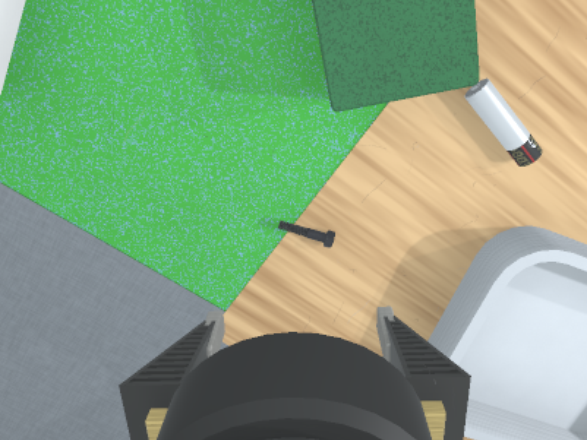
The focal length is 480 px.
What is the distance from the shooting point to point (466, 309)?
0.27 meters

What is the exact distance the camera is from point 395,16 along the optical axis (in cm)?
19.8

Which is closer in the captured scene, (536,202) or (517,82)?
(517,82)

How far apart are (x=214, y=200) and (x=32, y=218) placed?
1.05 metres

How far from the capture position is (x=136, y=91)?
0.26 metres

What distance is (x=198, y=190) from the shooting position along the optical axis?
274 millimetres

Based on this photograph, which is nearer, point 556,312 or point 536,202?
point 536,202

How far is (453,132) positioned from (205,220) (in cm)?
14.8

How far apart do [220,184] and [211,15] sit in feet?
0.29

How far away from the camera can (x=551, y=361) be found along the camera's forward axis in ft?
1.00

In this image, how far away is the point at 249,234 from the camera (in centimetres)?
28.3

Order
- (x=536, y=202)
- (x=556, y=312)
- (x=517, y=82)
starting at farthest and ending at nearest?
(x=556, y=312), (x=536, y=202), (x=517, y=82)

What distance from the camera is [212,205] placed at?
0.910 feet

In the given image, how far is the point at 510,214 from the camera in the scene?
0.886 ft

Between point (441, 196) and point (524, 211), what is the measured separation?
0.05 metres

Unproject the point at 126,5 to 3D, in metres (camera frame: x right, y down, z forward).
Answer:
(-0.082, -0.106, 0.239)

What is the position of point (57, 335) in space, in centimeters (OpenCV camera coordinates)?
(-61.4, 30.2, 128.1)
